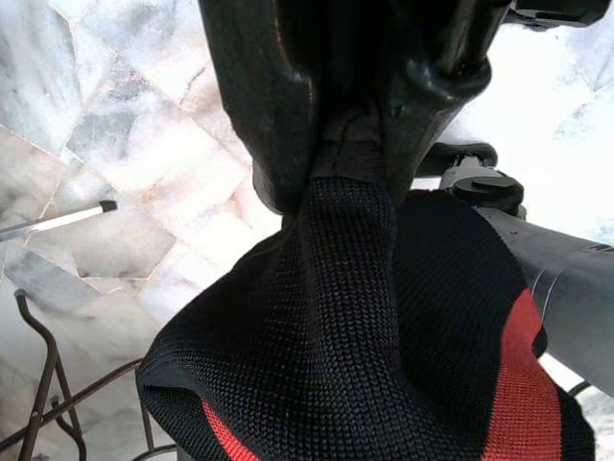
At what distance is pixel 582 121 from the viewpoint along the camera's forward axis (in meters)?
0.68

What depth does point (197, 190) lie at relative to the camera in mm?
829

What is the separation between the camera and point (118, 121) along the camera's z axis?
0.78m

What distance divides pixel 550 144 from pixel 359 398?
2.646 feet

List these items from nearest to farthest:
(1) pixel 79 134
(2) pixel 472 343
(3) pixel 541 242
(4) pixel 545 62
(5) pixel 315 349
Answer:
(5) pixel 315 349, (2) pixel 472 343, (3) pixel 541 242, (4) pixel 545 62, (1) pixel 79 134

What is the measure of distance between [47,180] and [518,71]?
990mm

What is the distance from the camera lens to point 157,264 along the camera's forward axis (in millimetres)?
923

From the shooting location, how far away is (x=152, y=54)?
0.72 meters

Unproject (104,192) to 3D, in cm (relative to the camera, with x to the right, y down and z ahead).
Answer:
(-45.6, -10.3, 85.5)

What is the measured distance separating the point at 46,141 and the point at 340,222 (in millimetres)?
973

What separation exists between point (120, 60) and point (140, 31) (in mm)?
72

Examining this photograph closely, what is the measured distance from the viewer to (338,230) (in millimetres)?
64

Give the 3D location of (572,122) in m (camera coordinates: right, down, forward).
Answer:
(0.478, -0.209, 0.681)

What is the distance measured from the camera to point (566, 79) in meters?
0.65

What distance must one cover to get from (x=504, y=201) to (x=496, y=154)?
13.66 inches

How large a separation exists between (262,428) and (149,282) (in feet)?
3.19

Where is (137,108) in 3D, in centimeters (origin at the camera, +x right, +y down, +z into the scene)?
(-34.1, -26.3, 76.7)

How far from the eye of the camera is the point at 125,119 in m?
0.78

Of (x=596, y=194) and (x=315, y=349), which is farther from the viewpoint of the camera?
(x=596, y=194)

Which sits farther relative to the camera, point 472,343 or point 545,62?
point 545,62

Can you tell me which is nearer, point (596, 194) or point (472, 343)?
point (472, 343)

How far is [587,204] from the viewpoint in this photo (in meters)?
0.75

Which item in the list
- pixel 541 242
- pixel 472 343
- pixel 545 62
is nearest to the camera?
pixel 472 343
